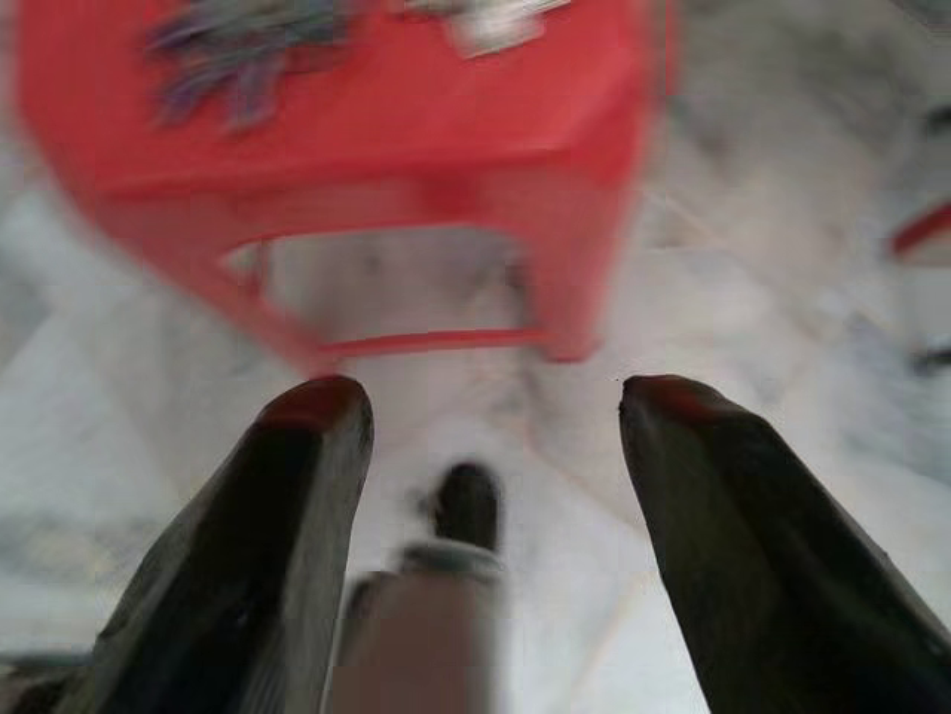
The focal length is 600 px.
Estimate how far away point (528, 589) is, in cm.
63.0
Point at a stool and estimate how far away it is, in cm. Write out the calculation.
Location: (520, 142)
Edges: (64, 187), (629, 187)
Apparent size = 629 - 64 = 565 px
Actual size ≈ 22.8 cm
Depth = focal length × actual size / apparent size = 600 × 22.8 / 565 = 24.2 cm
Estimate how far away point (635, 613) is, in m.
0.62
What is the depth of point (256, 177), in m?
0.23
